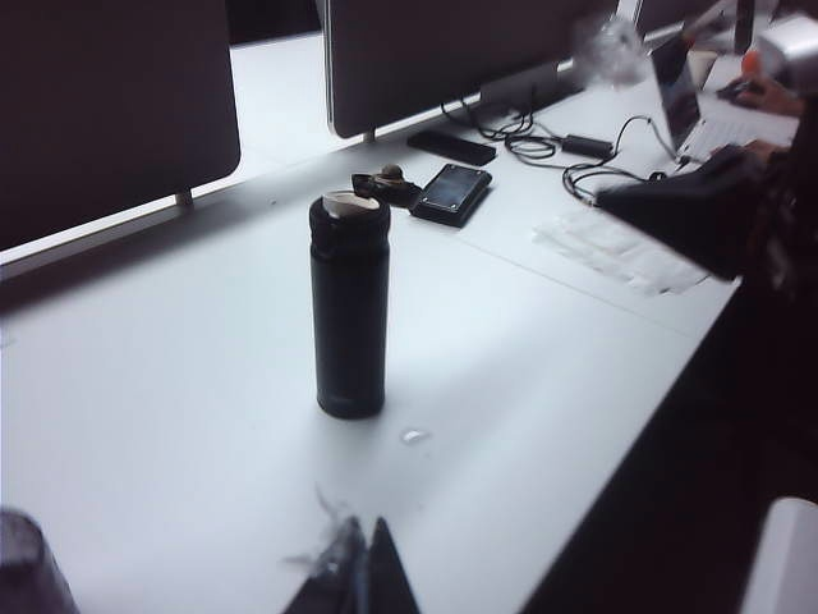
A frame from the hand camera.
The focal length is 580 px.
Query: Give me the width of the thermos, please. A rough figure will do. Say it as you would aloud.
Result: sixty millimetres
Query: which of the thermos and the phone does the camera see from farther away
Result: the phone
